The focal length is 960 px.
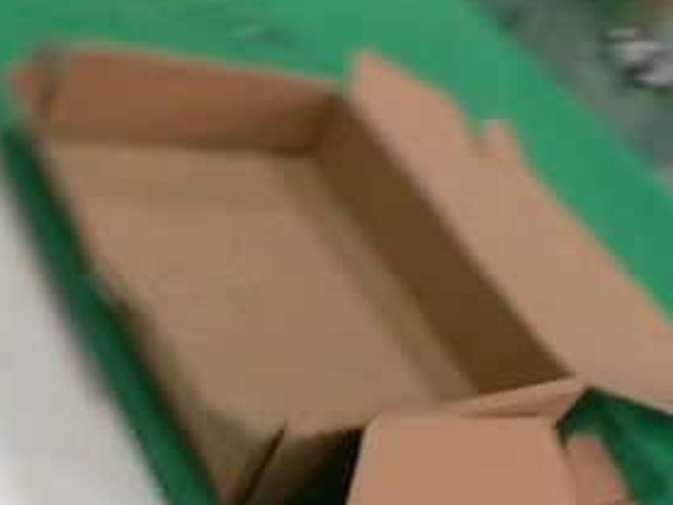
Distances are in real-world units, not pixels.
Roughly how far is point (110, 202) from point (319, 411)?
149 millimetres

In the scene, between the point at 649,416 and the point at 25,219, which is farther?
the point at 649,416

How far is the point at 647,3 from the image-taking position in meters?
5.026

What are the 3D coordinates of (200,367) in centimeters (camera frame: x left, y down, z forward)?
(5.8, 5.0, 41.8)

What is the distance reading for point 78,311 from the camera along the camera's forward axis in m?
0.417

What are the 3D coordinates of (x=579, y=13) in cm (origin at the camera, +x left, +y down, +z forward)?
(-112.1, -110.3, 430.7)

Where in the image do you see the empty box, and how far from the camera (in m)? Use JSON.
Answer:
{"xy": [283, 263], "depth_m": 0.507}

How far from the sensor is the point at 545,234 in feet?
2.163

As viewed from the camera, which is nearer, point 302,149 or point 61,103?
point 61,103

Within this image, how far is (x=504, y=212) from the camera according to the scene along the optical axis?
649 millimetres

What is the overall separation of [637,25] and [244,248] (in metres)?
4.499

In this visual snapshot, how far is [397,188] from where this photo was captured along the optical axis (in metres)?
0.546

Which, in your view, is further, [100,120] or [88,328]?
[100,120]

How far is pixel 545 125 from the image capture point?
0.834m

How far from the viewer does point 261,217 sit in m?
0.529

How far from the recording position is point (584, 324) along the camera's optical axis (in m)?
0.562

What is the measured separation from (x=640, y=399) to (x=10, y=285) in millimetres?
301

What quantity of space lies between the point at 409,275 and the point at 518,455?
0.483 feet
